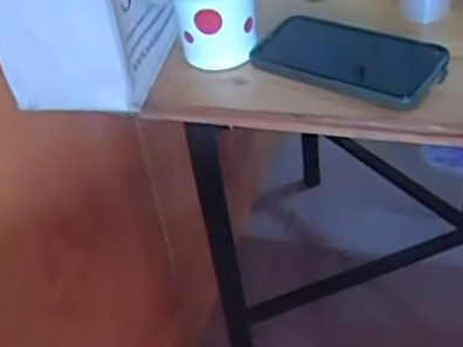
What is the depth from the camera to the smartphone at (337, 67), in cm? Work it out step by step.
Opposite edges: (260, 42), (442, 81)
Actual size across the line of sight: about 16.2 cm
Size in pixels = sqrt((442 - 260)^2 + (81 - 42)^2) = 186 px
Focal length: about 680 px
Depth = focal length * actual size / size in pixels = 680 * 16.2 / 186 = 59.2 cm
